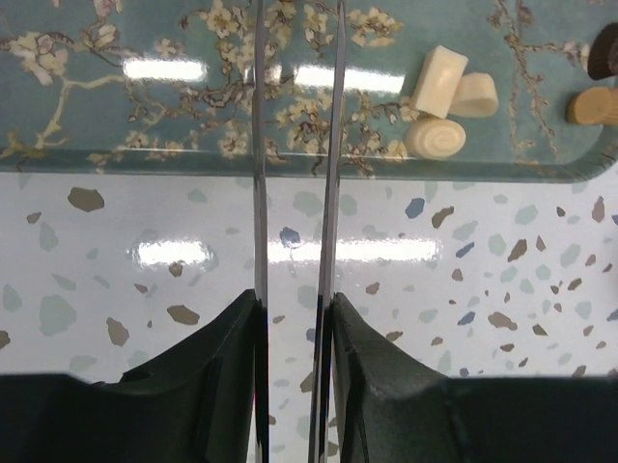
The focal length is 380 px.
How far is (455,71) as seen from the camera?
21.5 cm

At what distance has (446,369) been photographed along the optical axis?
303 millimetres

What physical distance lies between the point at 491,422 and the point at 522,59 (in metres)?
0.274

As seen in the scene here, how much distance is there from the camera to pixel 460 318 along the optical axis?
0.957ft

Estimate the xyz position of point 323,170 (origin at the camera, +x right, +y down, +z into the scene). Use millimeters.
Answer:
(5, -38, 223)

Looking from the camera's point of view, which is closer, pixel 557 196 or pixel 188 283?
pixel 188 283

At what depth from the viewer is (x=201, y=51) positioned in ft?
0.665

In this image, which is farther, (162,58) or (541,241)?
(541,241)

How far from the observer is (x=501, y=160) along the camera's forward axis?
10.16 inches

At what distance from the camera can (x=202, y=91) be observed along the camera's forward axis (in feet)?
0.684

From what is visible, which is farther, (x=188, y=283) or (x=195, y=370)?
(x=188, y=283)

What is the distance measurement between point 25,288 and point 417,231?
251mm

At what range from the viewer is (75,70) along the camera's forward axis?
194 mm

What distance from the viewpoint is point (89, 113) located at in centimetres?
20.0

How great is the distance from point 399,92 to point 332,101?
0.141 ft

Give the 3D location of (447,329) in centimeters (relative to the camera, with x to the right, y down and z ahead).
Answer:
(10.3, 7.4, 29.2)

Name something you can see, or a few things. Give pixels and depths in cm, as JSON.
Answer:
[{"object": "chocolate", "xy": [439, 97], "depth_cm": 21.9}, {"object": "tray", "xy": [96, 107], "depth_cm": 20.0}]

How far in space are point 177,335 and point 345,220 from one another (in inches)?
5.32
